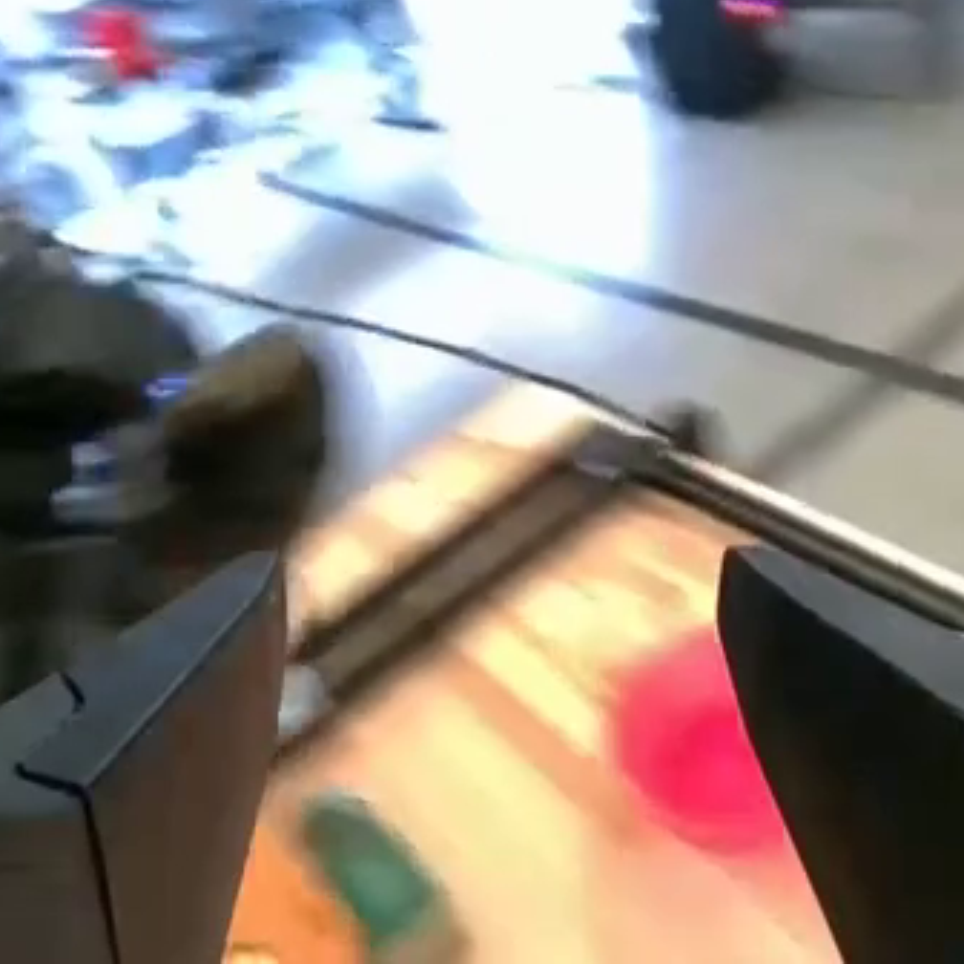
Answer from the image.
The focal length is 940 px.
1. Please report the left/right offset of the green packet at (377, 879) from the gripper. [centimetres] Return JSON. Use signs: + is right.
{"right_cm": -3.9}
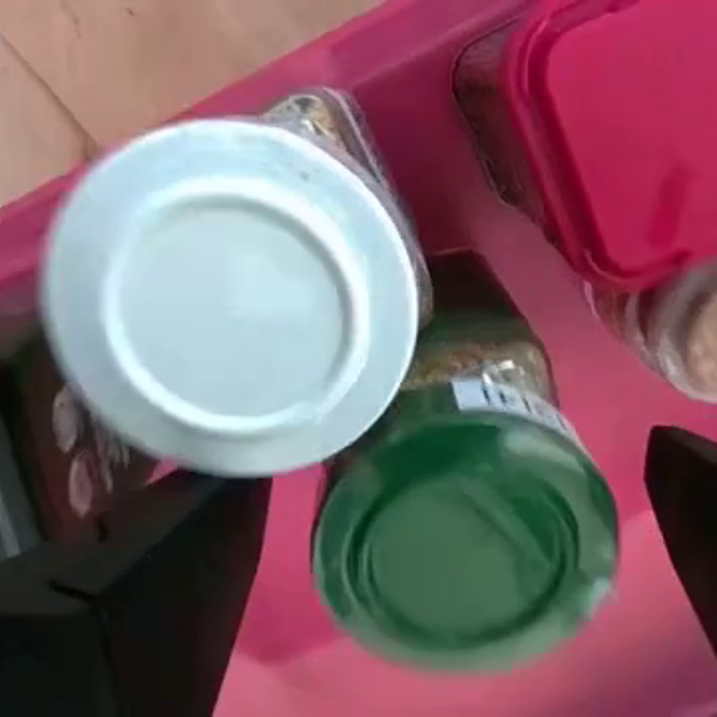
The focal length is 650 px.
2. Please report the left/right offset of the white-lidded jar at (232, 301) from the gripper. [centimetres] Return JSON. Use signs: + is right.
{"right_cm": -3.2}
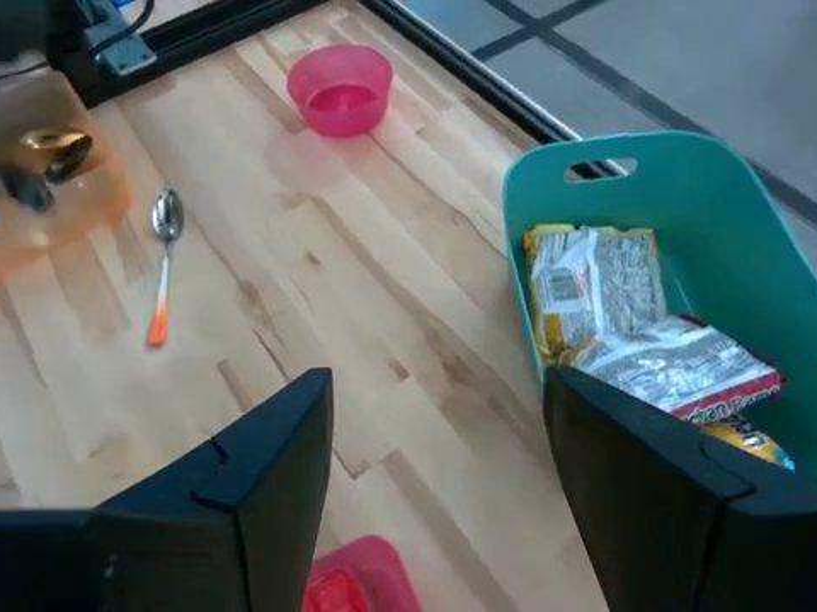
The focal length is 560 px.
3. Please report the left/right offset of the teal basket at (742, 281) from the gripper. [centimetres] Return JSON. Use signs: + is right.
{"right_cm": 25.6}
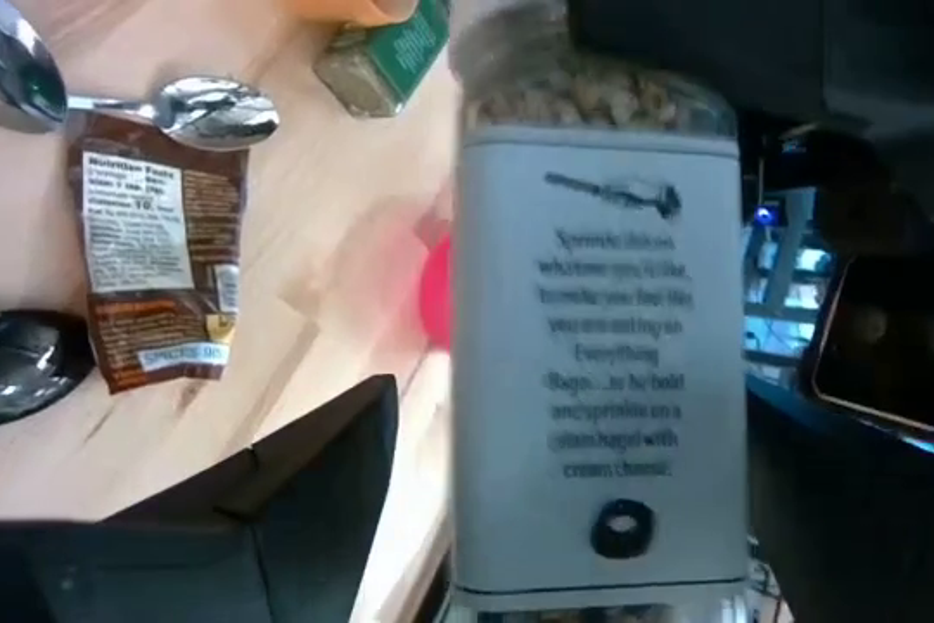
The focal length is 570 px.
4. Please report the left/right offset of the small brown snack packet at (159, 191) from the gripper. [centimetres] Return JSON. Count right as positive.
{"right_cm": -17.8}
